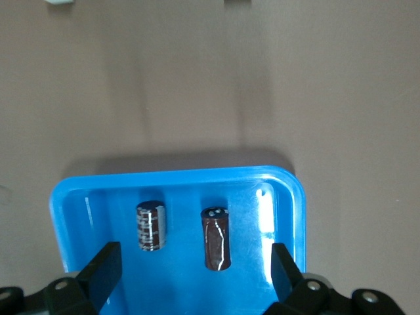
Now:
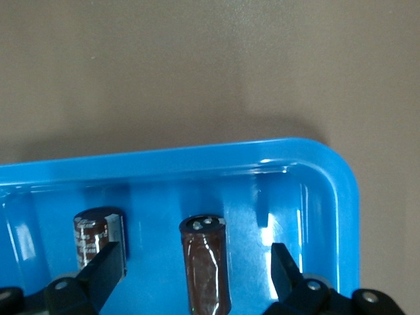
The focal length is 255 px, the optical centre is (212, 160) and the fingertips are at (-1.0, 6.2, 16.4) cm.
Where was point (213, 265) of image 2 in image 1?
[221, 237]
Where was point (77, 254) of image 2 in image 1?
[138, 229]
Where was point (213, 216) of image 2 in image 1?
[221, 208]
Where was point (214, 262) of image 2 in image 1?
[221, 236]
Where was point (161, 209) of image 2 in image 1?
[188, 202]
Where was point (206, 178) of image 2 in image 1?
[217, 186]
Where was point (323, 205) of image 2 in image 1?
[286, 205]
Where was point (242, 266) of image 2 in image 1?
[238, 239]
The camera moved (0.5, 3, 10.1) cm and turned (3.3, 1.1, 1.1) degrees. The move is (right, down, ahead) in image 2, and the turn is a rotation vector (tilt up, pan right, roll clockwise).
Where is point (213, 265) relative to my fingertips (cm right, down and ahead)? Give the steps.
In image 1: (221, 237)
Lens distortion: small
With the camera's turn undone = (221, 237) rotated by (-3.3, -1.1, -1.1) degrees = (218, 253)
Shift in y = 253 − 265 = -12 px
Pixels from centre = 253 − 160 = 93 px
Depth = (focal length × move down − pixels from centre × move ahead) ÷ shift = (255 × 3 − 93 × 10.1) ÷ (-12) = (765 − 939.3) ÷ (-12) = -174.3 ÷ (-12) = 14.5 cm
Right of the camera = (x − centre x) × depth ÷ focal length = (213 − 212) × 14.5 ÷ 255 = 0.1 cm
Down from the camera = (y − centre y) × depth ÷ focal length = (265 − 160) × 14.5 ÷ 255 = 6.0 cm
Offset = (right, down, depth) − fingertips = (0.1, 6.0, 14.5) − (-1.0, 6.2, 16.4) = (1.1, -0.2, -1.9) cm
Is that point where the fingertips would close? yes
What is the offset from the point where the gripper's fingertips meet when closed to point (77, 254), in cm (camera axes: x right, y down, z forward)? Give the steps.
In image 1: (138, 229)
Lens distortion: small
With the camera's turn undone = (138, 229) rotated by (-3.3, -1.1, -1.1) degrees = (133, 247)
Shift in x = 133 − 77 = 56 px
Pixels from centre = 133 − 212 = -79 px
Depth = (focal length × move right − pixels from centre × move ahead) ÷ shift = (255 × 0.5 − (-79) × 10.1) ÷ 56 = (127.5 − (-797.9)) ÷ 56 = 925.4 ÷ 56 = 16.5 cm
Right of the camera = (x − centre x) × depth ÷ focal length = (77 − 212) × 16.5 ÷ 255 = -8.7 cm
Down from the camera = (y − centre y) × depth ÷ focal length = (254 − 160) × 16.5 ÷ 255 = 6.1 cm
Offset = (right, down, depth) − fingertips = (-8.7, 6.1, 16.5) − (-1.0, 6.2, 16.4) = (-7.7, -0.1, 0.1) cm
Is that point where the fingertips would close? no
